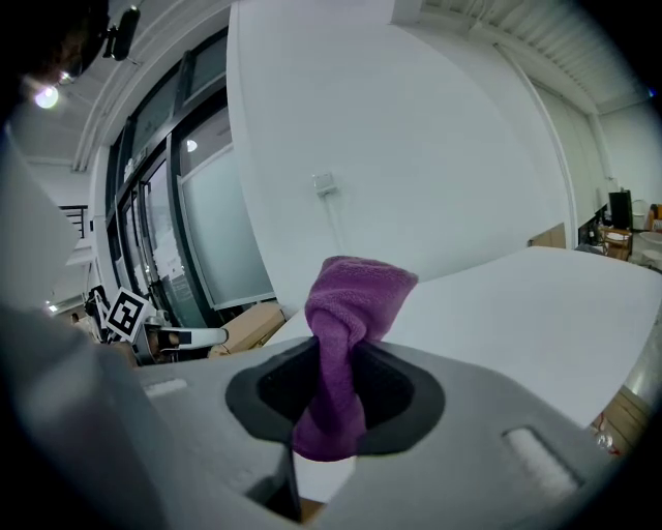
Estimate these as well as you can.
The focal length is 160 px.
I need to know which is nearer the camera, the spot at pixel (367, 317) or the spot at pixel (231, 149). Answer: The spot at pixel (367, 317)
How far from the camera would you say the spot at pixel (413, 258) is? Give it in centimeters. Answer: 62.8 cm
The spot at pixel (254, 195) closer than the spot at pixel (358, 316)? (Y/N) Answer: N
Depth of the spot at pixel (272, 254) from the viewer? Give it in centimeters. Answer: 68.0 cm
how far away is the spot at pixel (367, 317) from the spot at pixel (254, 195)
Give it in centimeters. Answer: 74.7 cm
Give an estimate of the distance between the spot at pixel (198, 269) and the spot at pixel (358, 316). Give it in centimeters. Answer: 158.5 cm
Give the 3D distance separating the spot at pixel (272, 254) and the spot at pixel (413, 258). Give it in centimeters. Answer: 62.1 cm
